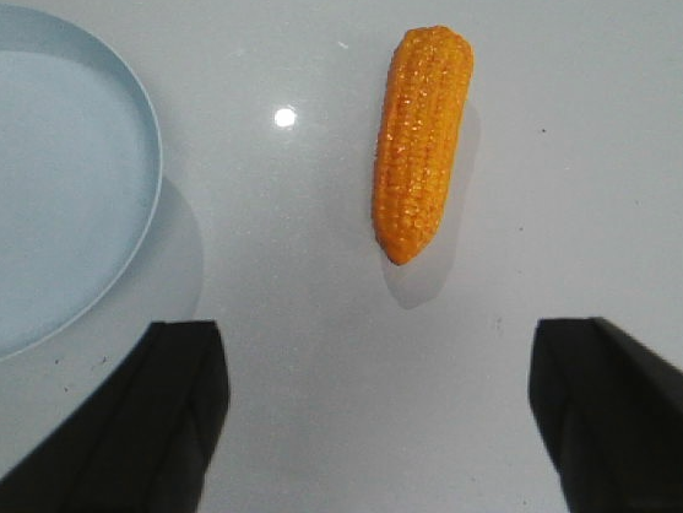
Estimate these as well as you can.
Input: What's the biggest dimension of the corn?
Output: approx. 5.3 inches
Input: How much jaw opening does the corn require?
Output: approx. 1.6 inches
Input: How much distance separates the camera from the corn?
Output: approx. 12.9 inches
